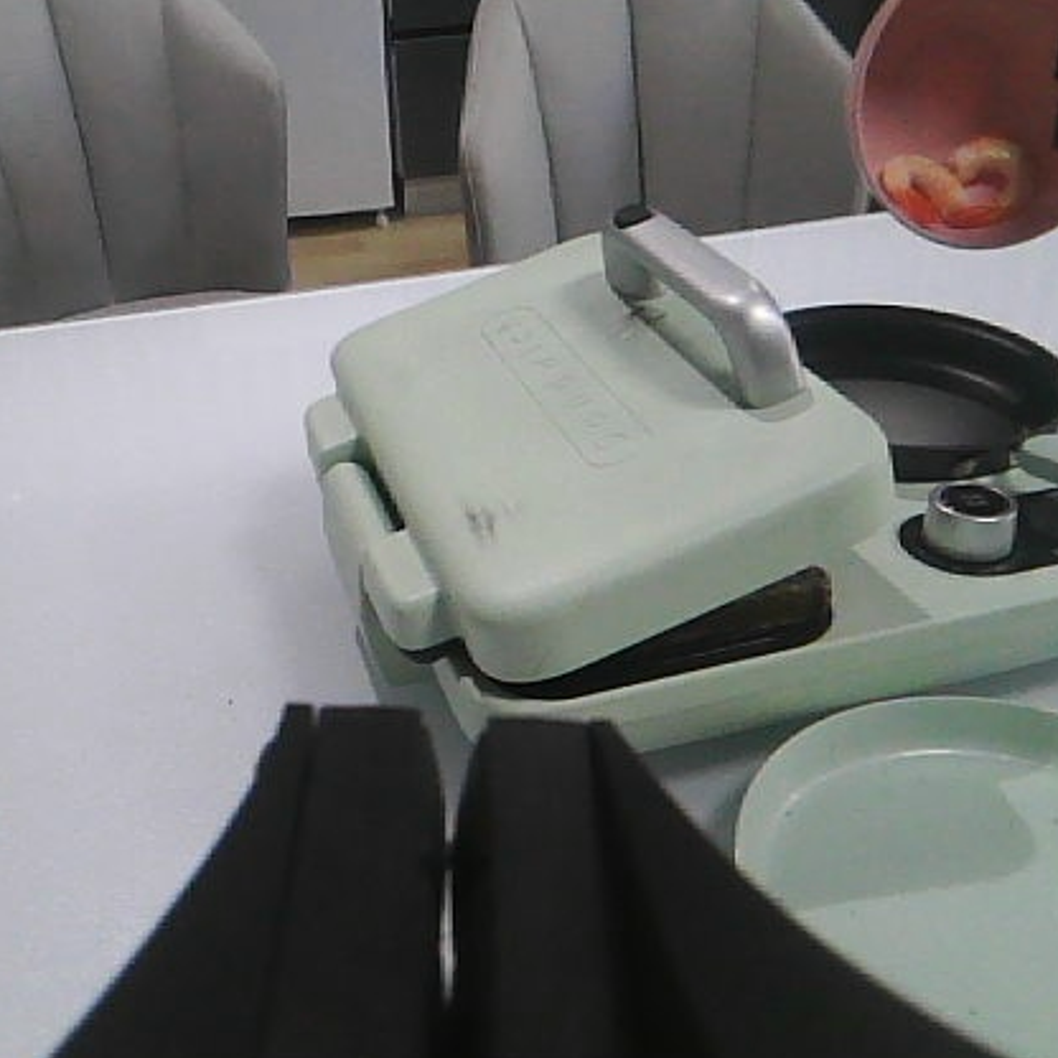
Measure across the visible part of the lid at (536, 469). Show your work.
True size ≈ 18.0 cm
Edges: (354, 547), (794, 360)
Apparent size = √((794 - 354)² + (547 - 360)²) = 478 px
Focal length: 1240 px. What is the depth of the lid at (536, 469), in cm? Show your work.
Distance = focal length × true size / apparent size = 1240 × 18.0 / 478 = 46.7 cm
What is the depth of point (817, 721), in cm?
48.6
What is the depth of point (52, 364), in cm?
84.4
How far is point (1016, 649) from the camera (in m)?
0.484
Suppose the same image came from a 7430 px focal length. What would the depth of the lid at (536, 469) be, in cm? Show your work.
Distance = focal length × true size / apparent size = 7430 × 18.0 / 478 = 279.8 cm
